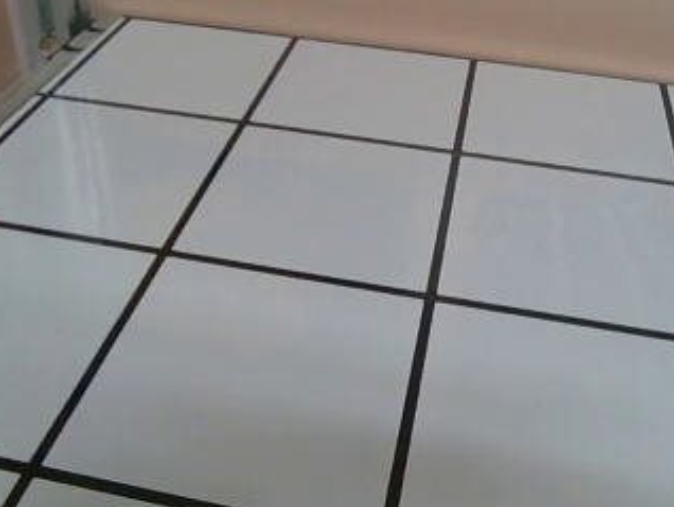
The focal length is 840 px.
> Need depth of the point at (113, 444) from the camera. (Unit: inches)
9.6in
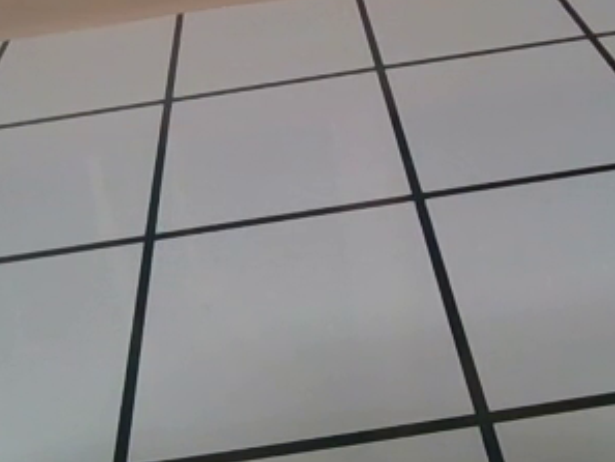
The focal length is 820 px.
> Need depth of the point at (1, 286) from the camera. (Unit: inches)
11.6in
